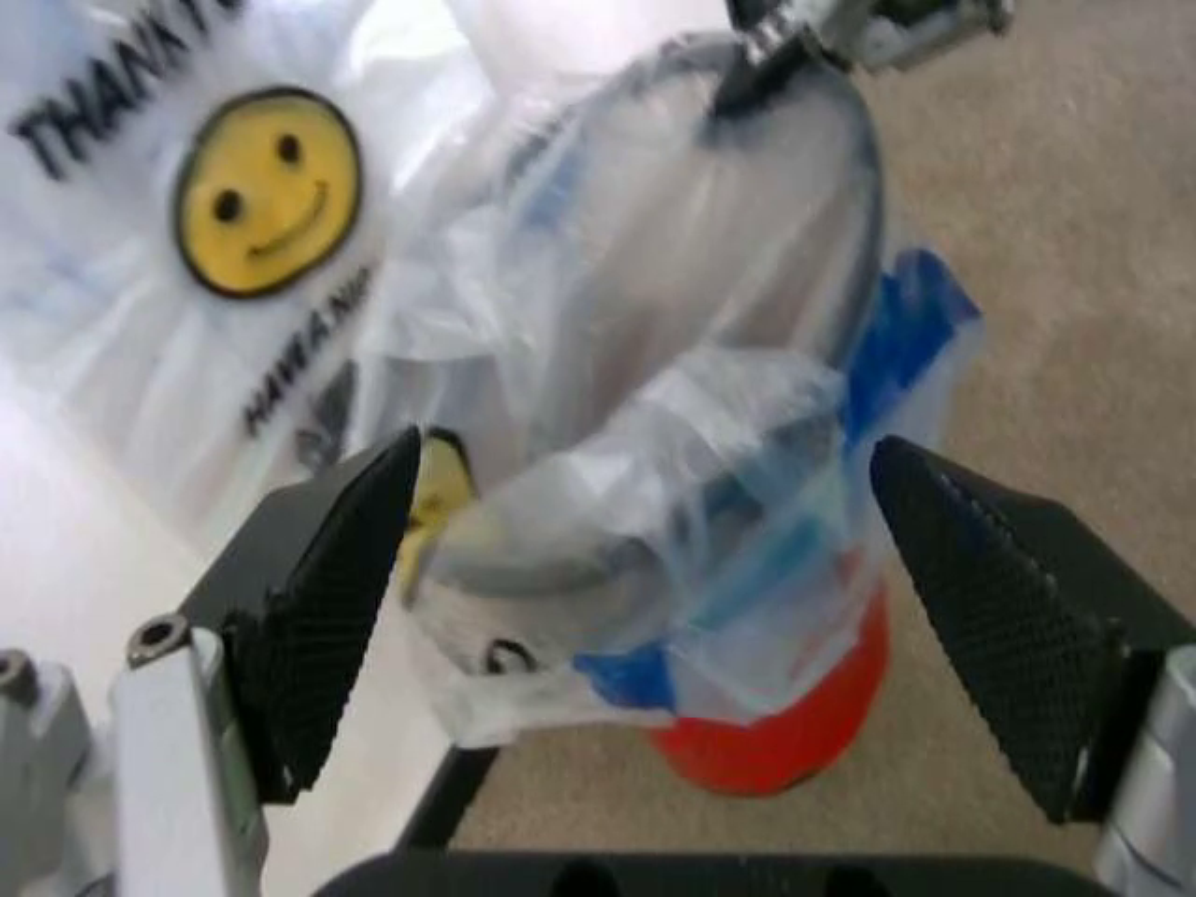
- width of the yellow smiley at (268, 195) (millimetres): 107
